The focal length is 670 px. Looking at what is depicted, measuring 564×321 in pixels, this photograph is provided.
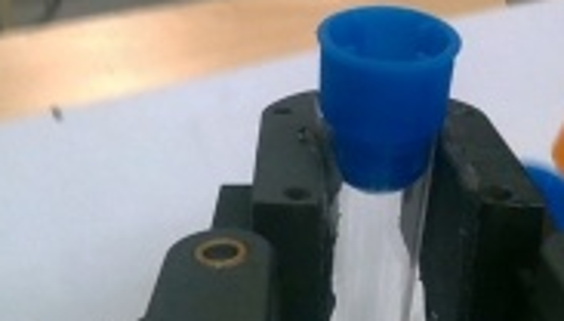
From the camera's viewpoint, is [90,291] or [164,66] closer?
[90,291]

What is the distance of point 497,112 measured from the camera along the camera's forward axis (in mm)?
339

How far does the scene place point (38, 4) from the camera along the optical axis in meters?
1.614

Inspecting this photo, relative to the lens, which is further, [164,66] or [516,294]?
[164,66]

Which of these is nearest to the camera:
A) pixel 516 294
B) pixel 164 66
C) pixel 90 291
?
pixel 516 294

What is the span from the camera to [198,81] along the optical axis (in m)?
0.332

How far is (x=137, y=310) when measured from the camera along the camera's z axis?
23.0cm

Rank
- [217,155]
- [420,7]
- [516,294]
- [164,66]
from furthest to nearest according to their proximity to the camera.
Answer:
[420,7] → [164,66] → [217,155] → [516,294]

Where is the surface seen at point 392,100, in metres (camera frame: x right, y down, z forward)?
(0.015, -0.008, 0.088)

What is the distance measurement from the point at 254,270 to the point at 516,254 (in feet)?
0.105

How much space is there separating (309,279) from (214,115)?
0.778ft

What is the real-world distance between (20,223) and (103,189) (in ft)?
0.110

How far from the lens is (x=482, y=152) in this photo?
90mm

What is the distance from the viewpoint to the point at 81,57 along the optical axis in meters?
0.373

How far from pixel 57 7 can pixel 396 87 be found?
168.1cm

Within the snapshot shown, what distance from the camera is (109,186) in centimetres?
27.2

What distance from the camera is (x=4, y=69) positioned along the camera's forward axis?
0.358 meters

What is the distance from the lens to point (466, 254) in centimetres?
8.2

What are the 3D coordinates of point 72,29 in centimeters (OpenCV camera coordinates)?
(-12.3, -7.7, 39.4)

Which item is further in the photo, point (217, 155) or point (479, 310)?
point (217, 155)

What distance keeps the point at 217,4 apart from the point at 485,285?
37.7 cm

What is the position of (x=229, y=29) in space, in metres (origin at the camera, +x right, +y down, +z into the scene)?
(-0.032, -0.081, 0.410)
